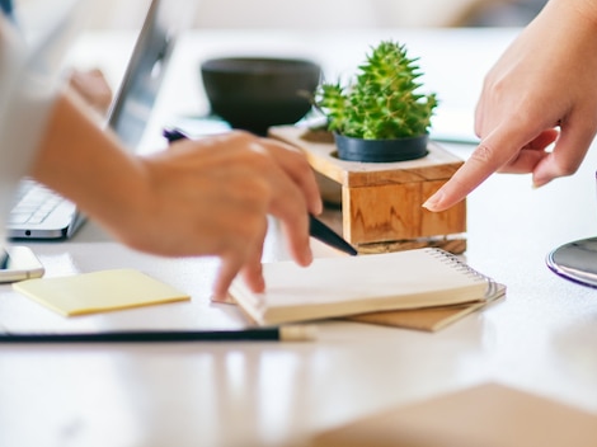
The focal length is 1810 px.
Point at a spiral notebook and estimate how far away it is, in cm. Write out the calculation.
Location: (362, 287)
Edge pixels: (233, 297), (494, 282)
Apparent size = √((494 - 233)² + (297 - 282)²) = 261 px
Real size ≈ 15.3 cm
Depth = focal length · real size / apparent size = 1810 · 15.3 / 261 = 106.1 cm
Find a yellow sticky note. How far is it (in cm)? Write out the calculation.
Location: (99, 291)
Edge pixels: (15, 290), (187, 295)
Apparent size = √((187 - 15)² + (295 - 290)²) = 172 px
Real size ≈ 10.2 cm
Depth = focal length · real size / apparent size = 1810 · 10.2 / 172 = 107.3 cm
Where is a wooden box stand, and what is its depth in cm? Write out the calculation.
Location: (384, 197)
Edge pixels: (269, 133), (465, 238)
Apparent size = √((465 - 269)² + (238 - 133)²) = 222 px
Real size ≈ 14.4 cm
Depth = focal length · real size / apparent size = 1810 · 14.4 / 222 = 117.4 cm
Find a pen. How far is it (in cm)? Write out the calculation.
Location: (313, 221)
Edge pixels: (163, 130), (356, 254)
Apparent size = √((356 - 163)² + (254 - 130)²) = 229 px
Real size ≈ 14.7 cm
Depth = focal length · real size / apparent size = 1810 · 14.7 / 229 = 116.2 cm
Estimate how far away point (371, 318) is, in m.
1.030
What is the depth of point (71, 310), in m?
1.040
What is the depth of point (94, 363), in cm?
97.0
